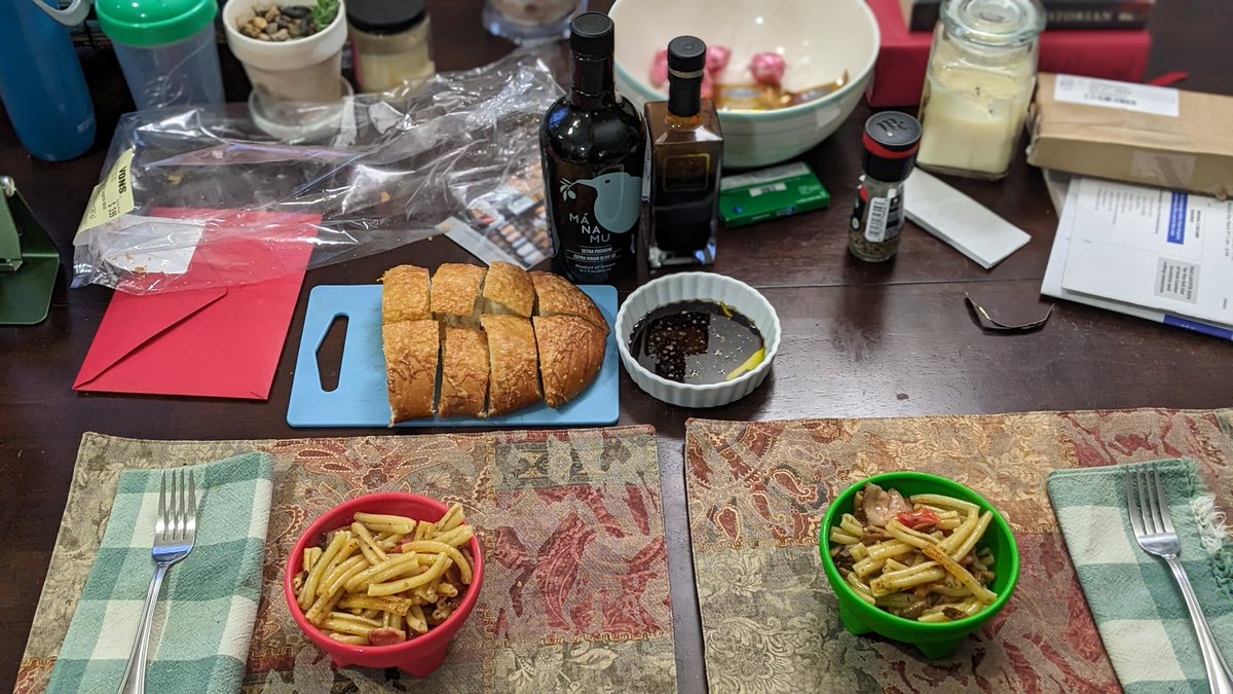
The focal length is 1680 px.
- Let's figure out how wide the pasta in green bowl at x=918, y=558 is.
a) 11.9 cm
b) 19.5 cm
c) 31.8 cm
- a) 11.9 cm
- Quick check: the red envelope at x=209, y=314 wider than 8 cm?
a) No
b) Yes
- b) Yes
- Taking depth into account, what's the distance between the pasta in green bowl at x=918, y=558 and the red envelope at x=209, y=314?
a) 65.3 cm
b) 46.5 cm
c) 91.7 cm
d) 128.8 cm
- a) 65.3 cm
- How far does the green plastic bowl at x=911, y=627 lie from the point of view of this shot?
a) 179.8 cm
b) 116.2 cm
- b) 116.2 cm
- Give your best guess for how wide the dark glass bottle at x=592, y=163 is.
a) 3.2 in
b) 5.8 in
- a) 3.2 in
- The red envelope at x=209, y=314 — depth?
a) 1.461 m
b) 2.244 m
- a) 1.461 m
